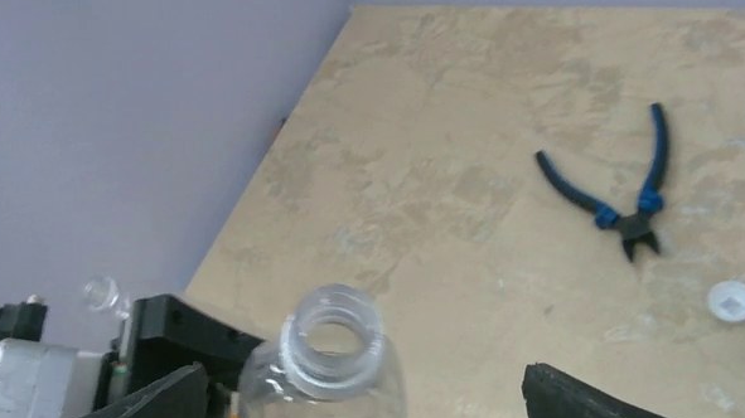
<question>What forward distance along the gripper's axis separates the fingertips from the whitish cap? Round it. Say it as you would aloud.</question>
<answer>nineteen centimetres</answer>
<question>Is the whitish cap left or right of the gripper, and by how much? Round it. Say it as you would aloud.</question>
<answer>right twenty-seven centimetres</answer>
